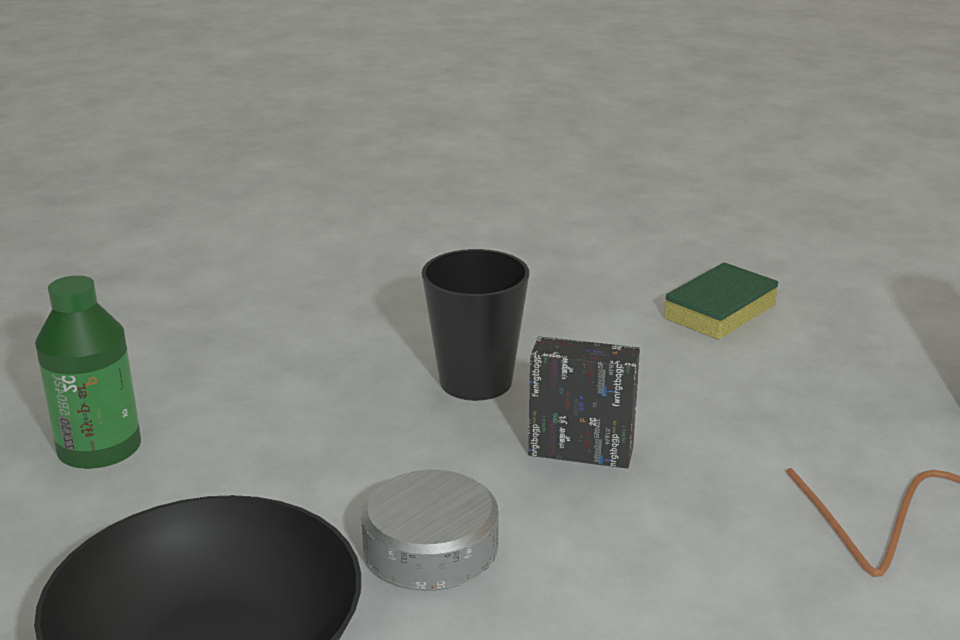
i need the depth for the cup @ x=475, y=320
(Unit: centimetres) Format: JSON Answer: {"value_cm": 90.0}
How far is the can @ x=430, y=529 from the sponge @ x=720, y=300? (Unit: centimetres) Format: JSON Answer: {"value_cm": 39.6}
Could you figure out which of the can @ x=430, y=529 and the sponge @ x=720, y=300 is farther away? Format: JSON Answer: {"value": "sponge"}
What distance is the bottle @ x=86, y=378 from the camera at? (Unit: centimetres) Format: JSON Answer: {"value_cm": 83.2}
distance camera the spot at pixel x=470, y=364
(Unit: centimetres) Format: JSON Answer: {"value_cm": 92.3}
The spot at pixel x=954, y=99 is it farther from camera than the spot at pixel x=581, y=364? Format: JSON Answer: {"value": true}
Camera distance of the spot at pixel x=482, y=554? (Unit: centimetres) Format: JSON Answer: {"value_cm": 75.2}
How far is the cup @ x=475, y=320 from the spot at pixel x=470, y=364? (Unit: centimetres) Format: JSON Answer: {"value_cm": 4.0}
